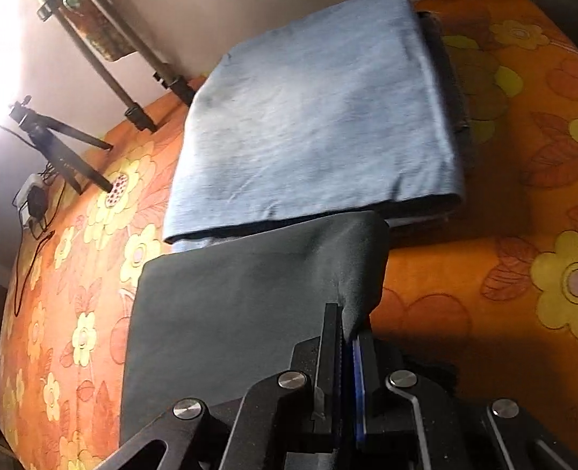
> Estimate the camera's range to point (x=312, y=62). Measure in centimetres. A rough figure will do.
27 cm
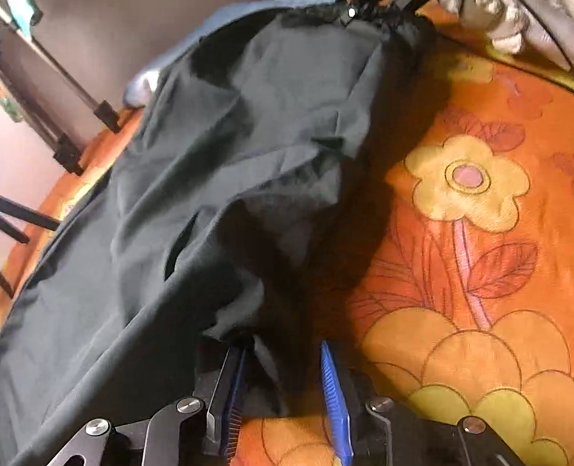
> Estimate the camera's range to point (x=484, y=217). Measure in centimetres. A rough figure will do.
12 cm
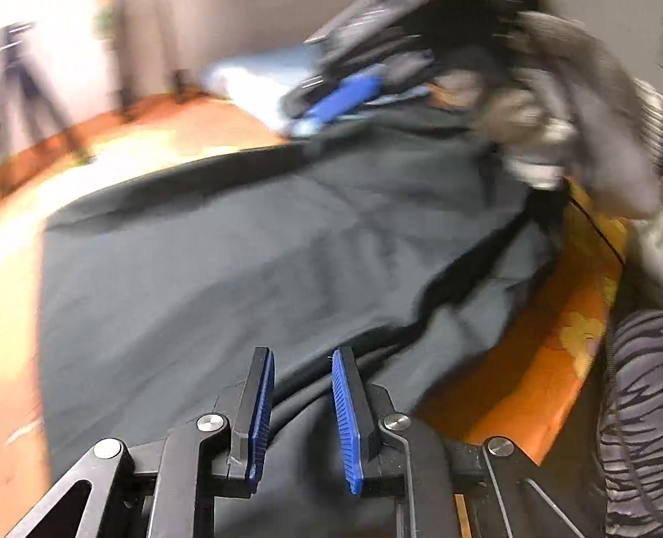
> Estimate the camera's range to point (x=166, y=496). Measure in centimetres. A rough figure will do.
5 cm
